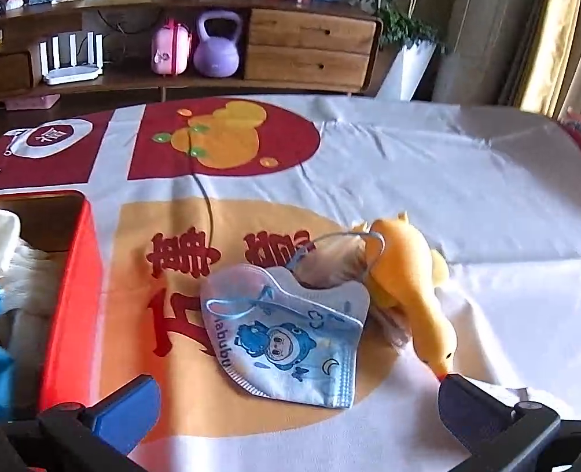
Any idea how far the surface at (399, 404) is from the surface at (242, 56)? (Unit: m)
1.592
Any idea how far the surface at (514, 249) is from the surface at (166, 27)? (Unit: m)
1.517
Which is the more faraway one, the surface at (514, 249) or the surface at (69, 328)?
surface at (514, 249)
